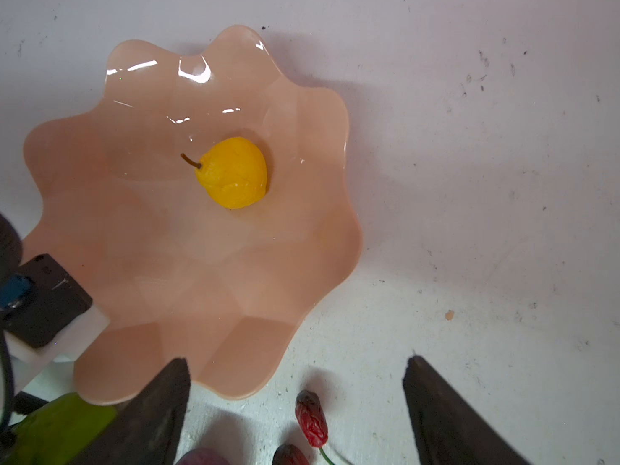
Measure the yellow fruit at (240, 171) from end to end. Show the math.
Real span ≈ 5.1 cm
Edges: (201, 184), (265, 163)
Span in pixels = sqrt((265 - 201)^2 + (184 - 163)^2) = 67 px
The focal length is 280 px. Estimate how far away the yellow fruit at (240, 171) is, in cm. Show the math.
Depth = focal length * real span / span in pixels = 280 * 5.1 / 67 = 21.3 cm
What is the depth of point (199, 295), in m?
0.227
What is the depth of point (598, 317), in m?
0.212
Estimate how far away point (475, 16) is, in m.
0.280
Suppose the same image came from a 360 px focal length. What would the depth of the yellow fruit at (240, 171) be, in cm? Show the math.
Depth = focal length * real span / span in pixels = 360 * 5.1 / 67 = 27.4 cm
